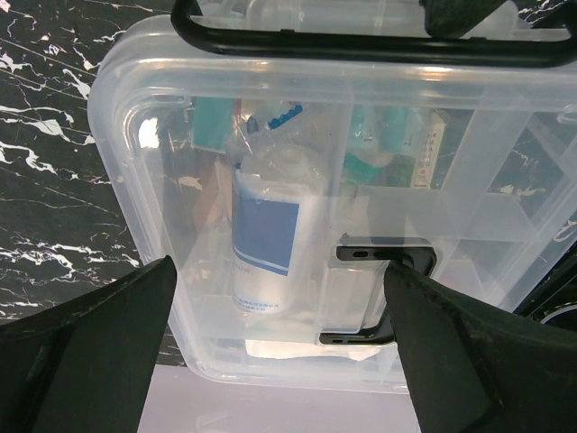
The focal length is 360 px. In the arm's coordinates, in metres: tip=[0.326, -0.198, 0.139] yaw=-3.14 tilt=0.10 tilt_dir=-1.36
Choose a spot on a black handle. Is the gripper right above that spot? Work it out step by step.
Black handle: at (287, 44)
Where the gripper would land: (277, 263)
Offset right in the picture: about 0.004 m
Offset up in the picture: about 0.087 m
Picture right, in the arm's axes = (cos(yaw), sin(yaw)) = (cos(-3.14), sin(-3.14)) = (-1.000, -0.002)
Picture up, in the arm's axes = (-sin(yaw), cos(yaw)) = (0.002, -1.000)
Move = offset right * picture right + offset up * picture up = 0.004 * (-1.000, -0.002) + 0.087 * (0.002, -1.000) = (-0.004, -0.087) m
Goal = tip + move = (0.326, -0.198) + (-0.004, -0.087) = (0.322, -0.285) m
Length of the move = sqrt((-0.004)^2 + (-0.087)^2) = 0.087 m
Lined up (within 0.02 m)? 0.087 >= 0.02, so no
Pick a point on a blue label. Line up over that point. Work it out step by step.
Blue label: at (263, 223)
Where the gripper would land: (277, 263)
Offset right in the picture: about -0.004 m
Offset up in the picture: about 0.027 m
Picture right, in the arm's axes = (cos(yaw), sin(yaw)) = (cos(-3.14), sin(-3.14)) = (-1.000, -0.002)
Picture up, in the arm's axes = (-sin(yaw), cos(yaw)) = (0.002, -1.000)
Move = offset right * picture right + offset up * picture up = -0.004 * (-1.000, -0.002) + 0.027 * (0.002, -1.000) = (0.004, -0.027) m
Goal = tip + move = (0.326, -0.198) + (0.004, -0.027) = (0.330, -0.225) m
Length of the move = sqrt(0.004^2 + (-0.027)^2) = 0.027 m
Lined up before moving (within 0.02 m)? 0.027 >= 0.02, so no
